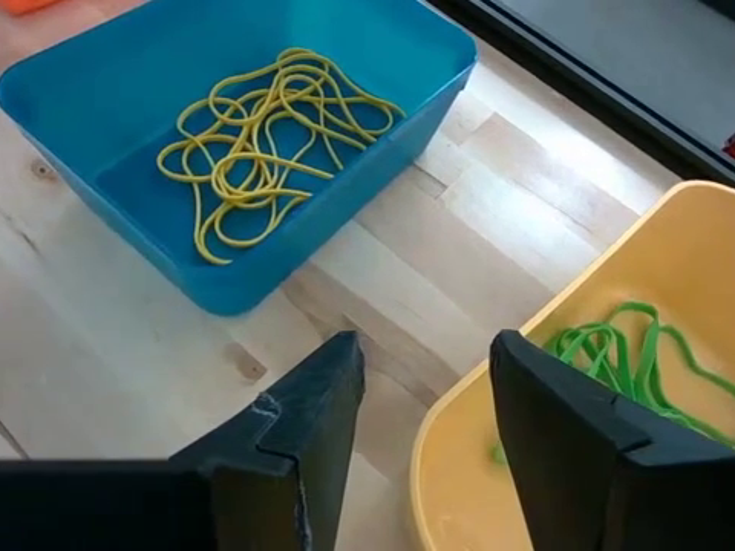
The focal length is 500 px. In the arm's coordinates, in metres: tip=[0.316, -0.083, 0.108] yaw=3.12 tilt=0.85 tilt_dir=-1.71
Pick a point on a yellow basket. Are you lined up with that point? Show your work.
Yellow basket: at (676, 265)
Where the gripper would land if it went straight down: (371, 444)
Gap right in the picture ≈ 0.148 m
Gap up in the picture ≈ 0.084 m
Picture right, in the arm's axes = (cos(yaw), sin(yaw)) = (cos(3.12), sin(3.12)) = (-1.000, 0.022)
Picture up, in the arm's axes = (-sin(yaw), cos(yaw)) = (-0.022, -1.000)
Move = gap right * picture right + gap up * picture up = 0.148 * (-1.000, 0.022) + 0.084 * (-0.022, -1.000) = (-0.150, -0.081) m
Goal = tip + move = (0.316, -0.083) + (-0.150, -0.081) = (0.166, -0.164) m
Length of the move = sqrt((-0.150)^2 + (-0.081)^2) = 0.170 m
Lined up (within 0.02 m)? 0.170 >= 0.02, so no
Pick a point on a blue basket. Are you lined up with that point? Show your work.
Blue basket: at (94, 97)
Where the gripper would land if it went straight down: (371, 444)
Gap right in the picture ≈ -0.135 m
Gap up in the picture ≈ 0.141 m
Picture right, in the arm's axes = (cos(yaw), sin(yaw)) = (cos(3.12), sin(3.12)) = (-1.000, 0.022)
Picture up, in the arm's axes = (-sin(yaw), cos(yaw)) = (-0.022, -1.000)
Move = gap right * picture right + gap up * picture up = -0.135 * (-1.000, 0.022) + 0.141 * (-0.022, -1.000) = (0.132, -0.144) m
Goal = tip + move = (0.316, -0.083) + (0.132, -0.144) = (0.448, -0.227) m
Length of the move = sqrt(0.132^2 + (-0.144)^2) = 0.195 m
Lined up (within 0.02 m)? 0.195 >= 0.02, so no
